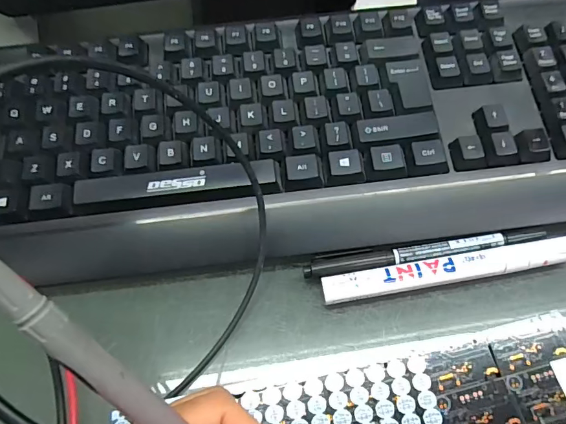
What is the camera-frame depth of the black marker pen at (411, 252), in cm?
24.9
